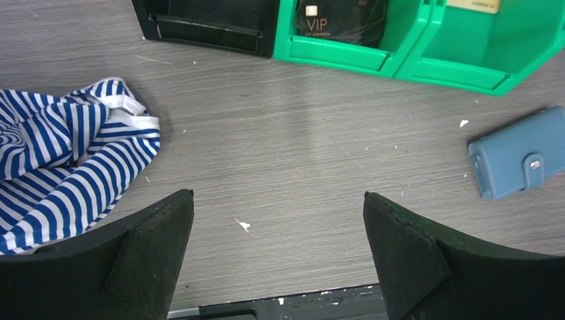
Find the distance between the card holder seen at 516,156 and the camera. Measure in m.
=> 0.316 m
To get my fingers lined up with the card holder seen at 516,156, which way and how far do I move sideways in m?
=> 0.262 m to the right
